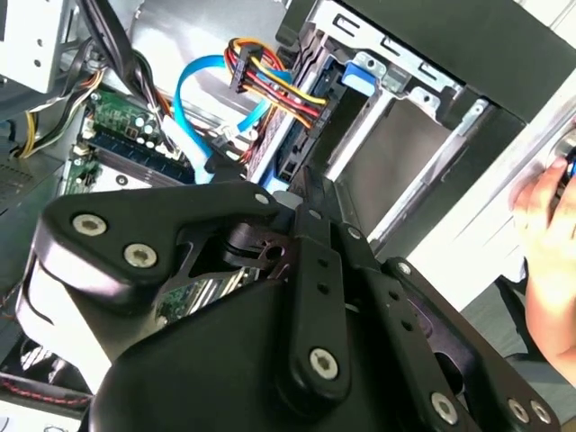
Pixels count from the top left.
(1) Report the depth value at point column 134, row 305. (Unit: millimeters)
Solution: 69 mm
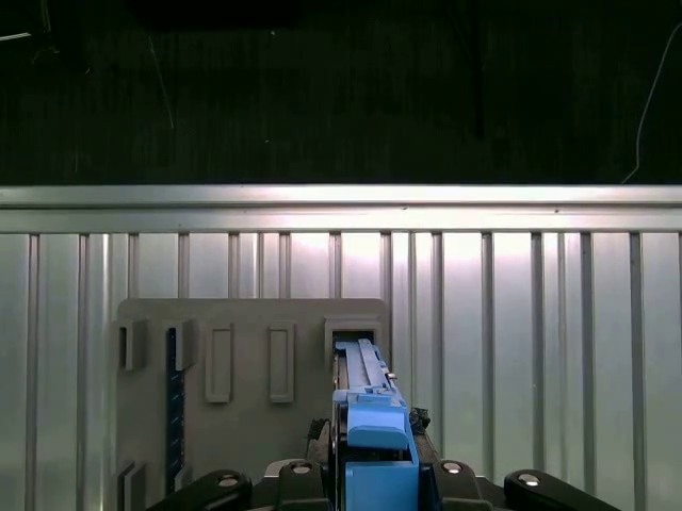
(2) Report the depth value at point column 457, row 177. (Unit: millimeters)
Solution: 1124 mm
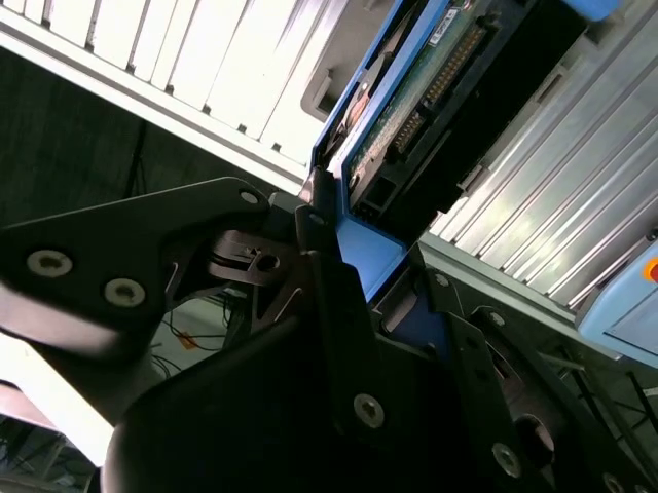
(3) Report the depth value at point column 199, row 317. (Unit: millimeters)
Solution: 1441 mm
